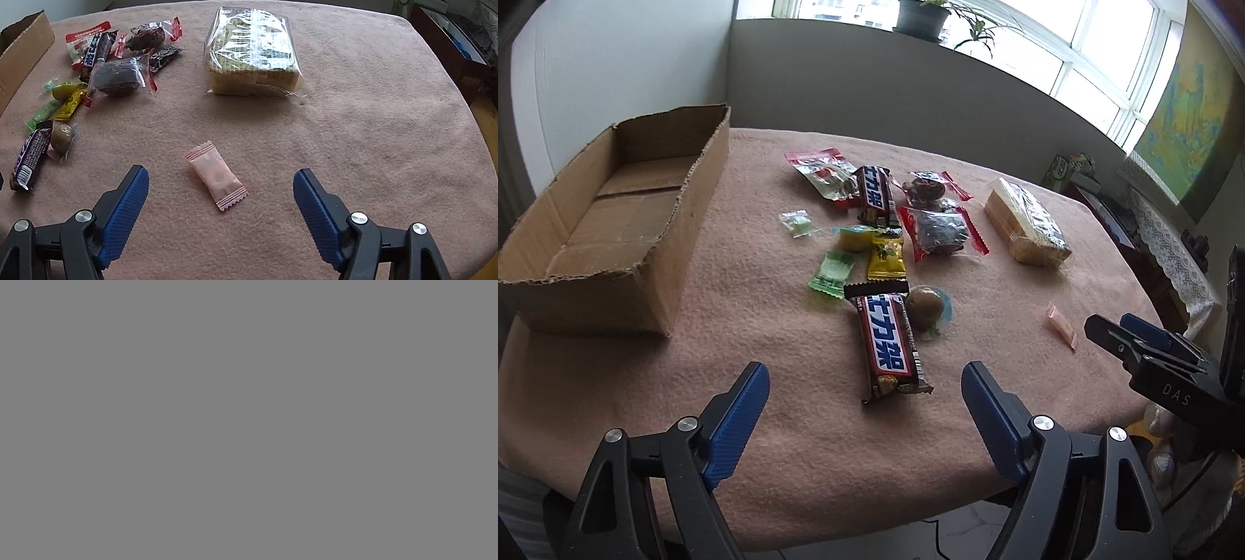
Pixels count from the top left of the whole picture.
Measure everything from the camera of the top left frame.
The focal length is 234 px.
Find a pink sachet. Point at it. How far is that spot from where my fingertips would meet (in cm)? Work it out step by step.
Where the fingertips would meet: at (220, 172), depth: about 12.9 cm
Pink sachet: at (216, 176), depth: about 15.0 cm
Ahead = object depth - fingertip depth = 15.0 - 12.9 = 2.1 cm
Right of the fingertips: about -0.3 cm
Down from the fingertips: about 0.8 cm
Distance = sqrt(ahead^2 + right^2 + down^2) = sqrt(2.1^2 + (-0.3)^2 + 0.8^2) = 2.3 cm
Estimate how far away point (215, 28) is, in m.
0.221
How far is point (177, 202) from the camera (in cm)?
14.4
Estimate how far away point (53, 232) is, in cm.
6.0
